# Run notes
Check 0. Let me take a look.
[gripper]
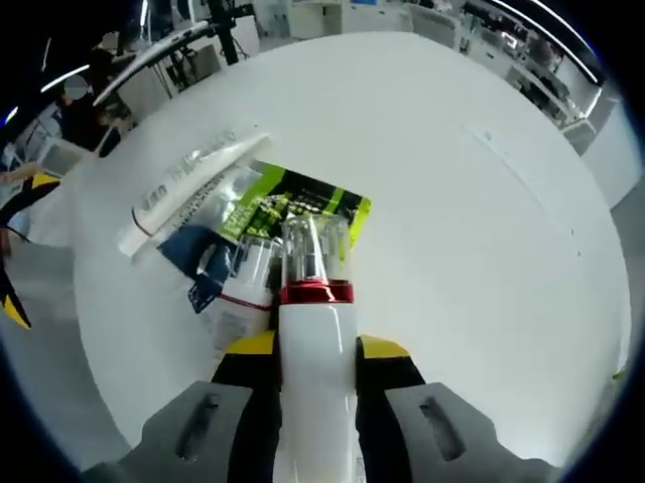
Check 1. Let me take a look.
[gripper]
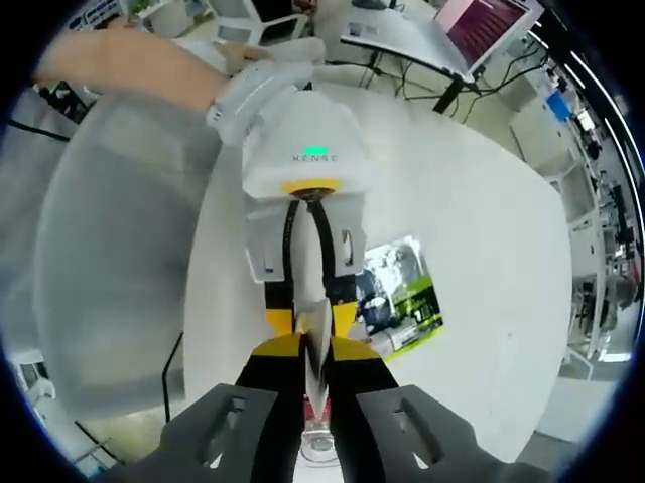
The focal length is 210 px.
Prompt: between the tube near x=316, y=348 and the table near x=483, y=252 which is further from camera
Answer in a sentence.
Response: The table is the more distant one.

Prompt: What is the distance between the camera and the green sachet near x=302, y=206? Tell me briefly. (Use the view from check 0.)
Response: Around 6.3 inches.

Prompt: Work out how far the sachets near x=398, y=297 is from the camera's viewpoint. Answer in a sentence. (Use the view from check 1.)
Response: That's 10.6 inches.

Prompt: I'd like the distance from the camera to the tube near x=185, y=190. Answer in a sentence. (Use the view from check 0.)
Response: The tube near x=185, y=190 sits about 6.2 inches away.

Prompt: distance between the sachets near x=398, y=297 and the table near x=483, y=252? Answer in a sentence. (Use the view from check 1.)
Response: The distance is about 8.2 inches.

